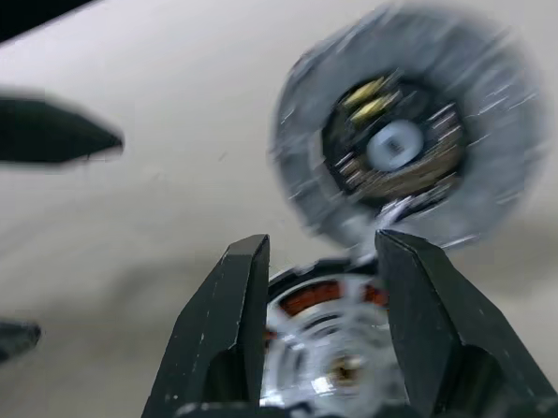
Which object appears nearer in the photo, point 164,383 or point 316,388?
point 164,383

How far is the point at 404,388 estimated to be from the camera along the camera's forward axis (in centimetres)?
9.8

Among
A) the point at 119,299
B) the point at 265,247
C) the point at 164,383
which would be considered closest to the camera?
the point at 164,383

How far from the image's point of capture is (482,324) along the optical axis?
6.5 cm

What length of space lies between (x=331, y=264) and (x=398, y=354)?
0.095 ft

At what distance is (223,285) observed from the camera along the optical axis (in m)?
0.072

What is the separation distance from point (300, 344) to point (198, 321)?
0.164 feet

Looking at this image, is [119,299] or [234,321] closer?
[234,321]

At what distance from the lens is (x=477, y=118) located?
4.00 inches

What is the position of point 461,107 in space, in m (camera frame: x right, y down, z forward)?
(0.051, -0.028, 0.102)

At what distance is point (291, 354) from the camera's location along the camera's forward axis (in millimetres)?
109

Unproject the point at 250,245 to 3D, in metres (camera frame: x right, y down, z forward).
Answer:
(-0.007, 0.009, 0.088)

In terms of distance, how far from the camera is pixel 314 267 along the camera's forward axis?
0.101 meters

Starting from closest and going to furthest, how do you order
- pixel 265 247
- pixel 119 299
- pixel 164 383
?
pixel 164 383 → pixel 265 247 → pixel 119 299

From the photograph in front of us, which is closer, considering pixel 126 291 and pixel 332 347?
pixel 332 347

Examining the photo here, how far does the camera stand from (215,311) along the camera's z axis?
0.067 m

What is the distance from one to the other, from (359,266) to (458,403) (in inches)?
1.64

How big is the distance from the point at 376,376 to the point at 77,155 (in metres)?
0.141

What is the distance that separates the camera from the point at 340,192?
0.114 metres

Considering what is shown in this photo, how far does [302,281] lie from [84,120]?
0.115 metres

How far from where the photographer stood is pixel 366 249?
0.109m

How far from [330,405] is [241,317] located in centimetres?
5.2

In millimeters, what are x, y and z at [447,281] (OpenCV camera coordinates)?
(34, 15, 73)
